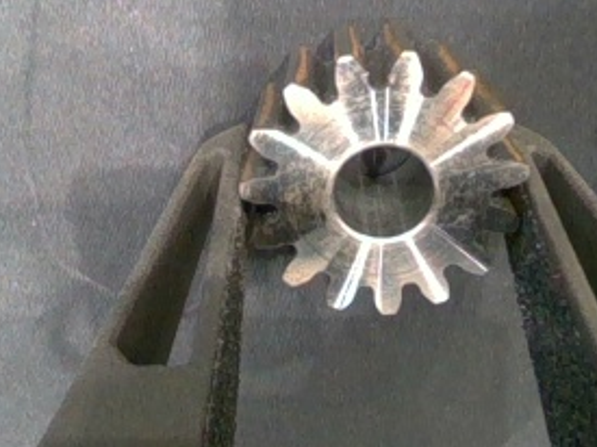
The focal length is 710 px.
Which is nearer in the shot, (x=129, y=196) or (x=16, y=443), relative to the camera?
(x=129, y=196)

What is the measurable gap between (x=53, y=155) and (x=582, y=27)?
0.095 meters

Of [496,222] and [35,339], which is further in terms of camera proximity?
[35,339]

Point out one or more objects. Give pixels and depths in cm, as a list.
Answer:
- smaller gear (376, 181): 11.1 cm

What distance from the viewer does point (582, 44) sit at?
4.55 inches

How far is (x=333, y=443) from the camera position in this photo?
6.09 inches

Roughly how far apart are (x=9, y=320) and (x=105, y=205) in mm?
34

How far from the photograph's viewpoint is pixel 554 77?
0.118 meters

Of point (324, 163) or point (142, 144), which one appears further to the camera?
point (142, 144)

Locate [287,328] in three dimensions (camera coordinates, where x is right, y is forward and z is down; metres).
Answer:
(-0.002, 0.142, 0.021)

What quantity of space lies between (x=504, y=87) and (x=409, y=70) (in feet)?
0.088

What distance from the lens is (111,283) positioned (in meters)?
0.139

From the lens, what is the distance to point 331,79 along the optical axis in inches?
4.18

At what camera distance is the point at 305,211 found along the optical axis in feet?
0.348

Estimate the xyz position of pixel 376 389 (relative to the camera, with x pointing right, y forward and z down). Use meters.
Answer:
(0.016, 0.148, 0.034)

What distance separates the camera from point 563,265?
0.288 ft

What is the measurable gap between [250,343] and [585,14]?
0.087 metres

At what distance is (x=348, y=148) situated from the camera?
4.02 inches
